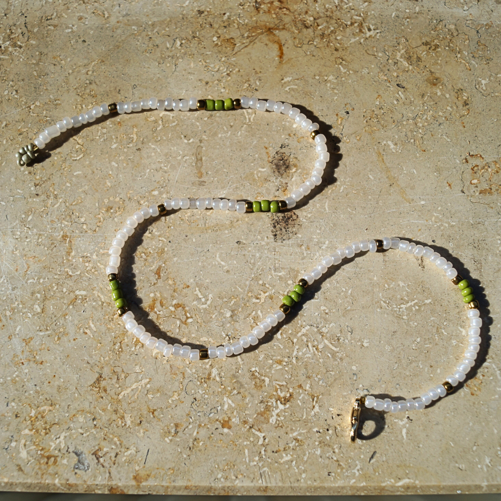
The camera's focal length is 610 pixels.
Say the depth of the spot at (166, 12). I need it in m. ~0.203 metres.
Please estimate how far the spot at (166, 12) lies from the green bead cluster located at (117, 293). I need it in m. ~0.094 metres.
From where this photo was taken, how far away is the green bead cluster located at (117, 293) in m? ~0.187 metres.
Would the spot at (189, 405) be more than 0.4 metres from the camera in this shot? No.
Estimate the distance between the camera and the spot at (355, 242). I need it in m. ~0.191 metres.
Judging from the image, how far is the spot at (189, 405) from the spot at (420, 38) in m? ~0.139 metres.
